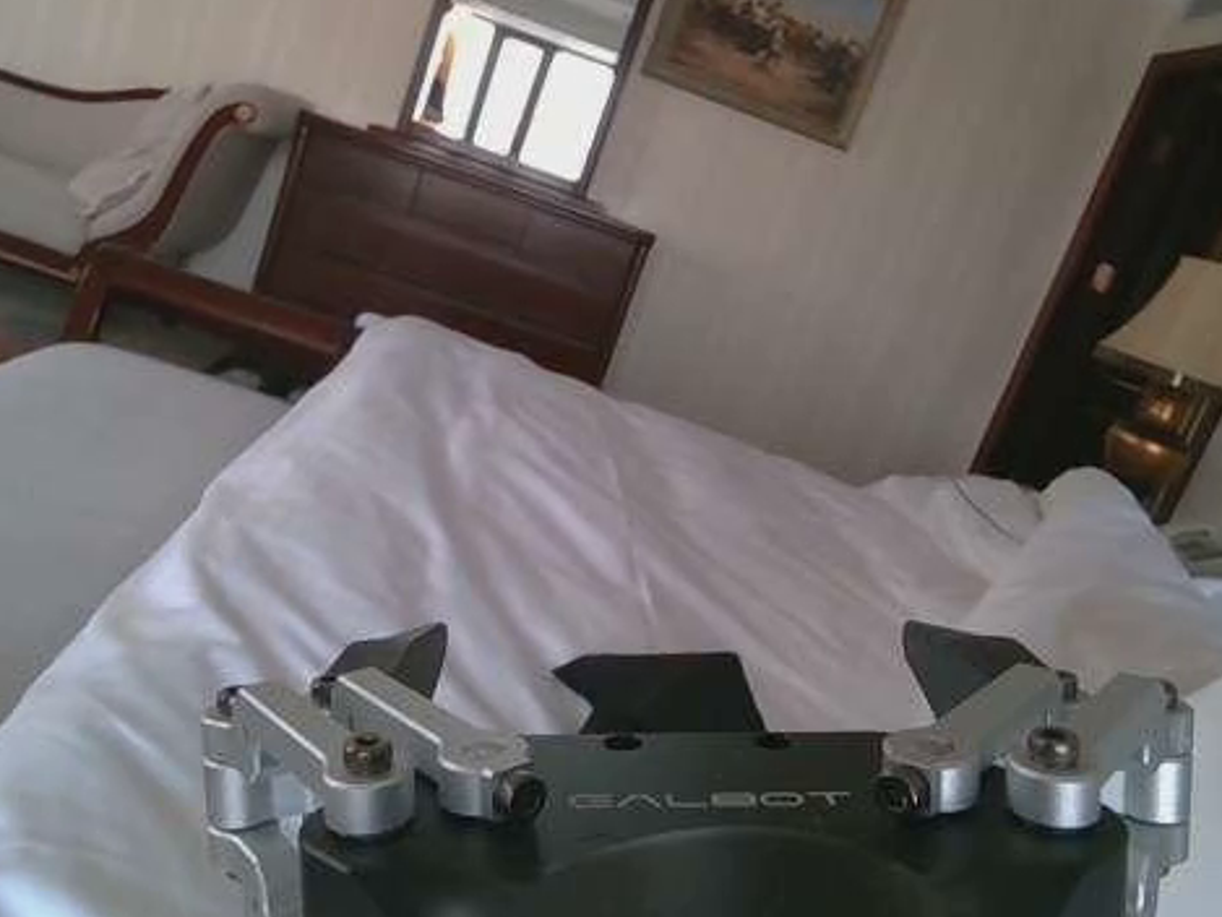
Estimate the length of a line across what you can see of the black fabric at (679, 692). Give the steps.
Actual size ≈ 12.3 cm
Endpoints: (580, 694), (749, 691)
Apparent size = √((749 − 580)² + (694 − 691)²) = 169 px
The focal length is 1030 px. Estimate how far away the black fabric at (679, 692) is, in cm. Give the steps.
Distance = focal length × actual size ÷ apparent size = 1030 × 12.3 ÷ 169 = 75.0 cm
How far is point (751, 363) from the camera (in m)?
3.870
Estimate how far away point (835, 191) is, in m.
3.754
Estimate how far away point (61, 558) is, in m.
0.999
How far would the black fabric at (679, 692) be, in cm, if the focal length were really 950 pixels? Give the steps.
Distance = focal length × actual size ÷ apparent size = 950 × 12.3 ÷ 169 = 69.1 cm
